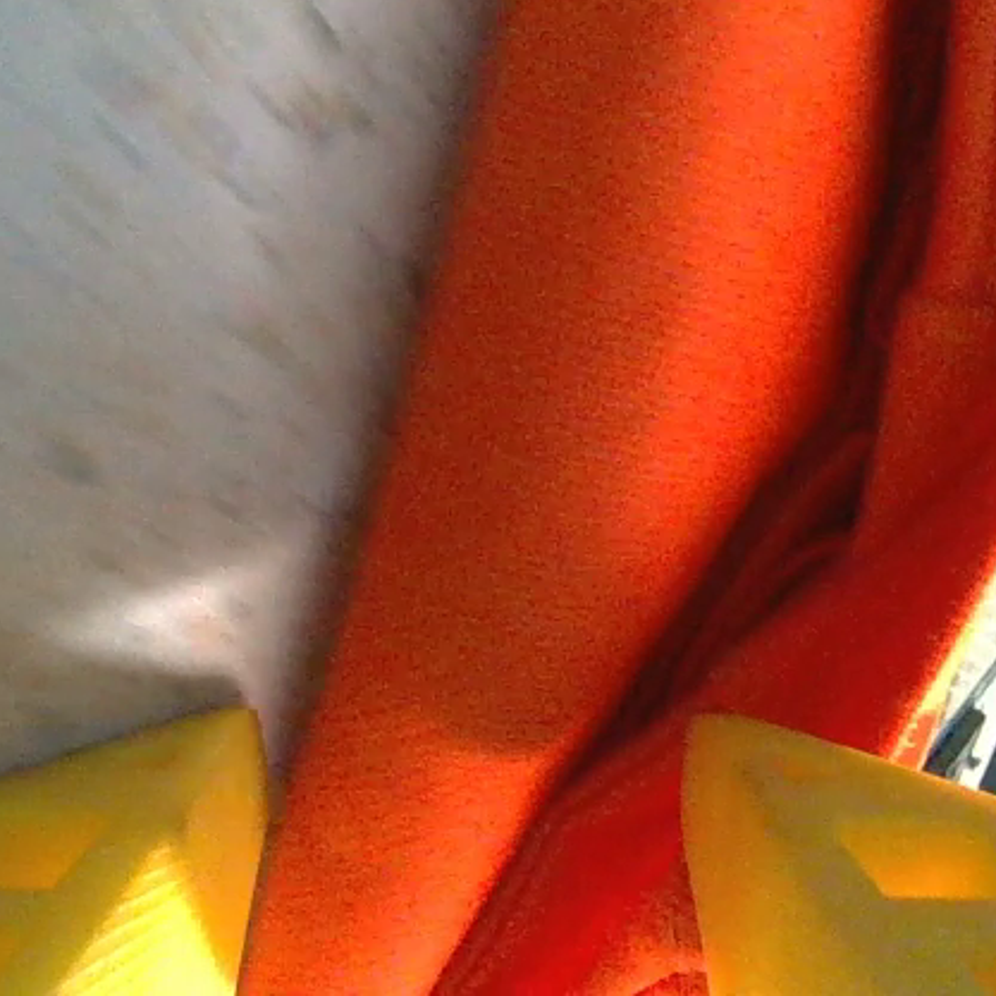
Tell me the along-axis distance from the gripper's tips to the cloth located at (844,158). -> 0.030 meters.
